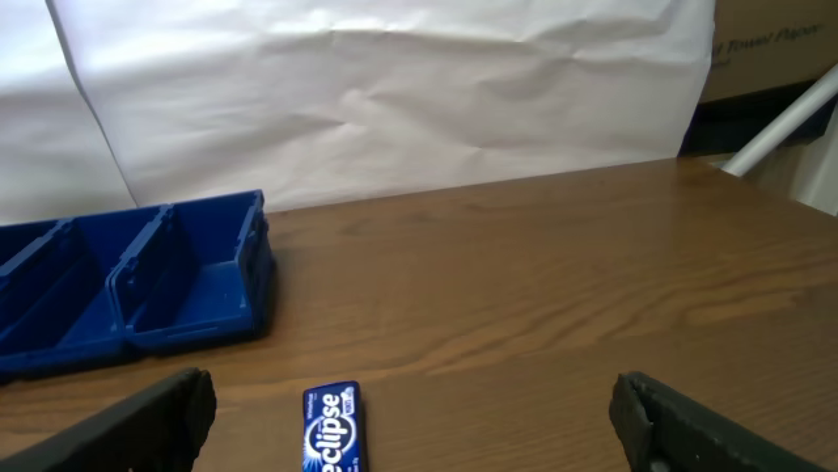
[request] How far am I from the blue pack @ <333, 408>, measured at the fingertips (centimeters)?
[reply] 20.4 centimeters.
